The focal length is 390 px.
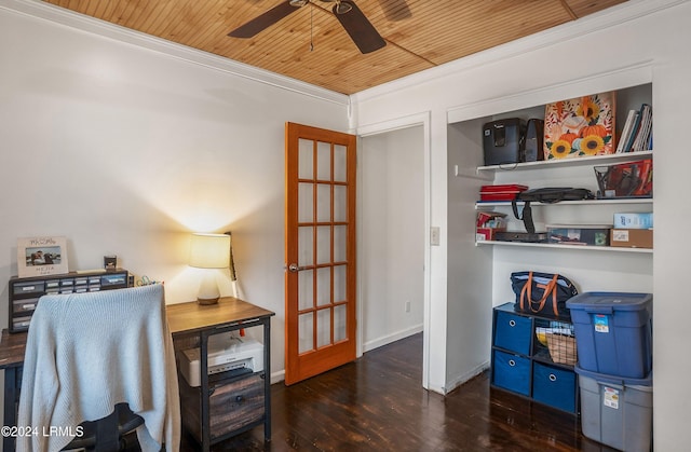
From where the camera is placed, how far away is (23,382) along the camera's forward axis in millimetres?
1423

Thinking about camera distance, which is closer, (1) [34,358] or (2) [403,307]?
(1) [34,358]

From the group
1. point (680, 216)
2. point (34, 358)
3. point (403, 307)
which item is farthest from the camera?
point (403, 307)

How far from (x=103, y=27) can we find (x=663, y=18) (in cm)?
304

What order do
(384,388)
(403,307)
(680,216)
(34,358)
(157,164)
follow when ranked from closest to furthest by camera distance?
(34,358) → (680,216) → (157,164) → (384,388) → (403,307)

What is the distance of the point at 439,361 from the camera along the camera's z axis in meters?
2.98

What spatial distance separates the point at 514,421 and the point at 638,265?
52.1 inches

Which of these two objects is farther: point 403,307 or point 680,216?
point 403,307

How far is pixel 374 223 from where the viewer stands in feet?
12.7

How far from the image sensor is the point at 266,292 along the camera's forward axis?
3.05 m

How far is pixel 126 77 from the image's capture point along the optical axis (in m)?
2.36

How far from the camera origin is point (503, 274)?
333 centimetres

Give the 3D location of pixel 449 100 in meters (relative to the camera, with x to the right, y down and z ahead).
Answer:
(0.78, -0.93, 2.91)

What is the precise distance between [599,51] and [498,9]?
2.15 feet

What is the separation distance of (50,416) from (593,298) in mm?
2844

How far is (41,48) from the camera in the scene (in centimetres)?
208

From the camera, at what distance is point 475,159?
3.20 m

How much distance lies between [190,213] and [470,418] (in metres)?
2.32

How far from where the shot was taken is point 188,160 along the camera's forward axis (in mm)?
2619

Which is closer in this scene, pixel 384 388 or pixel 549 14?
pixel 549 14

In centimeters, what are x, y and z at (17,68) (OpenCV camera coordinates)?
(-170, -82, 202)

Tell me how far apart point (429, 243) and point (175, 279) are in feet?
6.02

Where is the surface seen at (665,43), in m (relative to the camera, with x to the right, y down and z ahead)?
(1.64, -0.93, 1.99)
